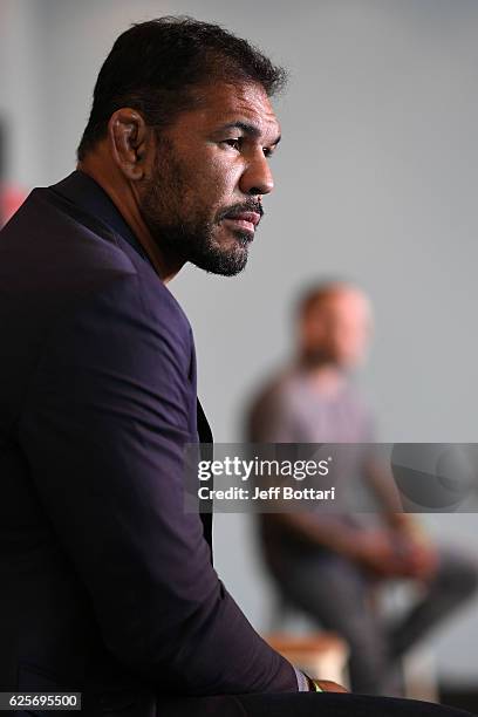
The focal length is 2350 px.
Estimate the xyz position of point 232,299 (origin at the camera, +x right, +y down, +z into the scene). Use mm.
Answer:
(-24, -221, 8745)

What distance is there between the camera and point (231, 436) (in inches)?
337

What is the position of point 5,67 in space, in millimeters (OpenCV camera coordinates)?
(-834, -1039, 8370)

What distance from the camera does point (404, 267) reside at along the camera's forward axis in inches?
337

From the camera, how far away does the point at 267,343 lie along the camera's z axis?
8670mm

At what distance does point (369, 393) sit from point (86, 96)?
5.76ft

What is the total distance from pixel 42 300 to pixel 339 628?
4.56 metres

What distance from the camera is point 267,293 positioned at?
341 inches

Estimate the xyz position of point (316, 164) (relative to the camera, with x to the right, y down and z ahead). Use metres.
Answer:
(0.29, -0.73, 8.79)

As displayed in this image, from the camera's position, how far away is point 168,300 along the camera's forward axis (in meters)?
2.01

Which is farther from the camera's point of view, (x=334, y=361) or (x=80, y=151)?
(x=334, y=361)

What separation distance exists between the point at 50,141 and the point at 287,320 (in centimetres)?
124

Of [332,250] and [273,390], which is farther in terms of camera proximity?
[332,250]

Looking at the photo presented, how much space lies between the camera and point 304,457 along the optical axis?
19.5 feet

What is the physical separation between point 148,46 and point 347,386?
15.9 ft

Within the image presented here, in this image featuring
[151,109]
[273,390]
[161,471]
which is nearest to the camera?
[161,471]

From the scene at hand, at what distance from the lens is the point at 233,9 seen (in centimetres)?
911

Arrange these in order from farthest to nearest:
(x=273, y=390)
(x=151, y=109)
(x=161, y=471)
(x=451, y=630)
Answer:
(x=451, y=630), (x=273, y=390), (x=151, y=109), (x=161, y=471)

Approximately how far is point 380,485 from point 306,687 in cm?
494

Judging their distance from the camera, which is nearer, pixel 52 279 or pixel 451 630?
pixel 52 279

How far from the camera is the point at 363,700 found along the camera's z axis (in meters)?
2.06

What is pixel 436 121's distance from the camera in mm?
8618

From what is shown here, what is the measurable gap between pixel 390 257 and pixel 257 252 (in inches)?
19.5
